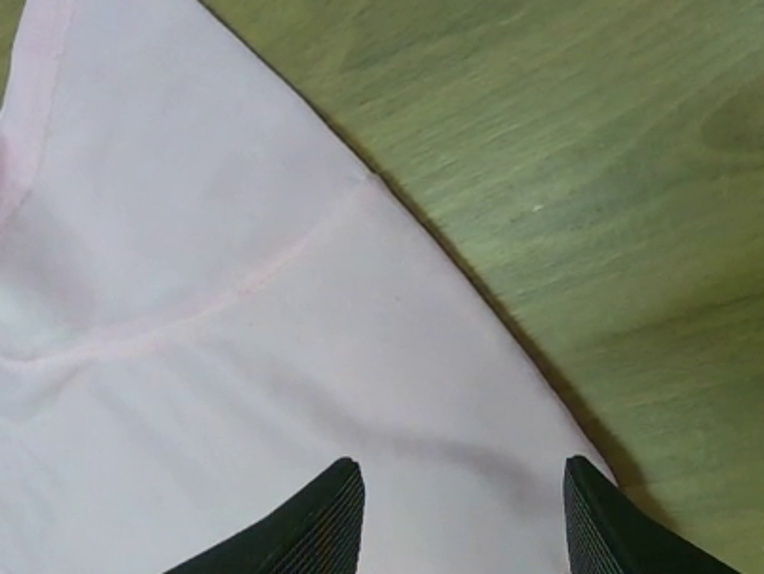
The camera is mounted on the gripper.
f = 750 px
Query: Please report the distance between the fingertips and the pink cloth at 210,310. Give it in inches. Roughly is fine.
Result: 5 inches
Query: Compute the lateral displacement of the sleeve at 151,168 from the center of the fingertips. Give it in inches. Roughly is fine.
Result: left 4 inches
Query: how far till the fingertips are even with the sleeve at 151,168
Give it in inches. Roughly is fine.
Result: 5 inches
